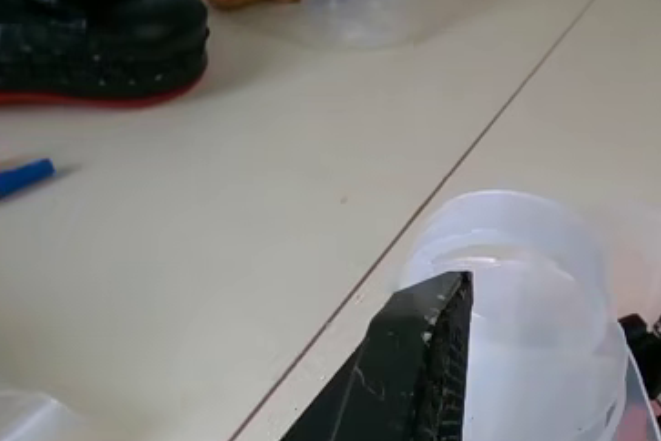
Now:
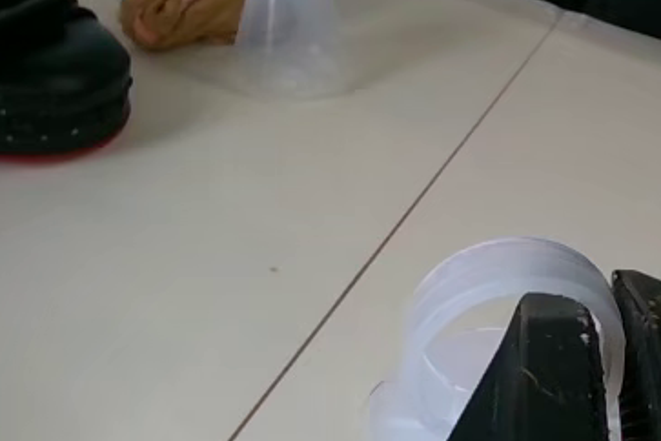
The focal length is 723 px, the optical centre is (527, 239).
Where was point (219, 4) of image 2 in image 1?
out of view
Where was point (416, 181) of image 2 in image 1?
[474, 122]
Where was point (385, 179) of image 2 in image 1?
[445, 121]
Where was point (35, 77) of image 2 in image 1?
[123, 25]
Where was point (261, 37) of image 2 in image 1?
out of view
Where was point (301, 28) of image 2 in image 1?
out of view
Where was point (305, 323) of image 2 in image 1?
[371, 247]
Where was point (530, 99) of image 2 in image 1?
[585, 48]
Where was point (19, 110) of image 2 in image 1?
[109, 56]
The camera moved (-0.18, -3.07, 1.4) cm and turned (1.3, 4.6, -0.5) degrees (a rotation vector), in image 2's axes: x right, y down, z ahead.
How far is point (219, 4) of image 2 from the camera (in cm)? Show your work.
In image 1: out of view, so can't triangulate
Depth by eye ~ 53.4 cm
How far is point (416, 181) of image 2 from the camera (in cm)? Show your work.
In image 1: (474, 122)
Lens distortion: small
Corrected for the turn = (474, 122) rotated by (-1.3, -4.6, 0.5) degrees = (416, 137)
Shift in y = 137 - 181 = -44 px
Pixels from centre = 137 - 239 = -102 px
Depth = (focal length * move down - pixels from centre * move ahead) / shift = (723 * (-3.07) - (-102) * 1.4) / (-44) = (-2219.61 - (-142.8)) / (-44) = -2076.81 / (-44) = 47.2 cm
